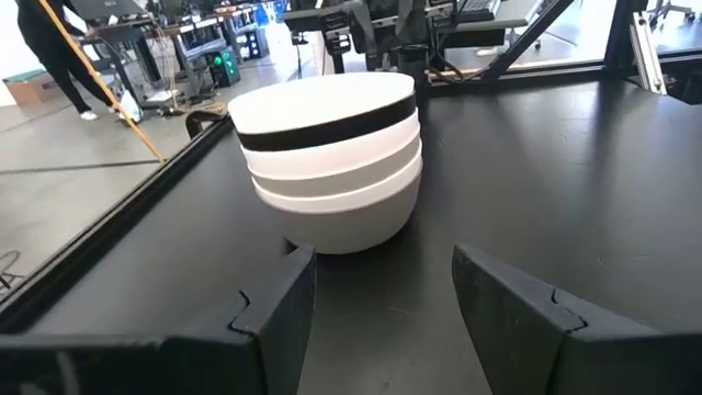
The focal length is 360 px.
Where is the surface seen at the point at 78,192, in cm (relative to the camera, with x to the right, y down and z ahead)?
(-206.8, -6.2, 263.8)

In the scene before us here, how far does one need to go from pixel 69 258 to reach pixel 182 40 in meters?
4.84

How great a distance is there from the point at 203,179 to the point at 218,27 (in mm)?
5115

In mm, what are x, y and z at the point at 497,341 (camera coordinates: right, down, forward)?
(33, 32, 80)

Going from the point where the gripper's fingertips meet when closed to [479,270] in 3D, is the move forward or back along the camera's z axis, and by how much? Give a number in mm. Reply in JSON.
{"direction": "back", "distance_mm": 23}

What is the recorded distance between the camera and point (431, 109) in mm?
613

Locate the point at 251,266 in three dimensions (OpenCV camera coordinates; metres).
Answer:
(-0.095, 0.061, 0.329)

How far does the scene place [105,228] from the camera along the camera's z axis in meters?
0.40

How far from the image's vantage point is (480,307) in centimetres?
8.7

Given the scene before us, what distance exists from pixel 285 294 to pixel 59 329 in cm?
33.2

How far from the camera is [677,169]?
362 mm

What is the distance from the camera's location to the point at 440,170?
0.43 m

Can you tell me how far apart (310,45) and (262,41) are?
451.6cm

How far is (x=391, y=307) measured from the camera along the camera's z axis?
266 mm

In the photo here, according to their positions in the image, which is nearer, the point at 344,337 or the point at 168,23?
the point at 344,337

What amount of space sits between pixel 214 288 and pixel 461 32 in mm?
964

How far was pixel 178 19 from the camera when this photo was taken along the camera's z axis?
4.17 meters

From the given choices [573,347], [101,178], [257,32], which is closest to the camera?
[573,347]

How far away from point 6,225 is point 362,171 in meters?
3.12

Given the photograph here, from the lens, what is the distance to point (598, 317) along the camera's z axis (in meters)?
0.06

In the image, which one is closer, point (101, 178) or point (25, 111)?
point (101, 178)

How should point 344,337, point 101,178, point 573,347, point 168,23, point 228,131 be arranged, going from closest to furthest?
point 573,347
point 344,337
point 228,131
point 101,178
point 168,23

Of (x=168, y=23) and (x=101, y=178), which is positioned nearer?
(x=101, y=178)

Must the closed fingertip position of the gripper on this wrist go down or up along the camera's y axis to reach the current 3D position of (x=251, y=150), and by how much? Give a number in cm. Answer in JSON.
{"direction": "up", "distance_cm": 5.7}

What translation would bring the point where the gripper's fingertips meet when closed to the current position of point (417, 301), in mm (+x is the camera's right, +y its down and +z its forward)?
(38, 57, 159)

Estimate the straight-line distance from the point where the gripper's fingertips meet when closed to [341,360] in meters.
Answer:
0.15

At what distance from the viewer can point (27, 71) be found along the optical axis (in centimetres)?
486.4
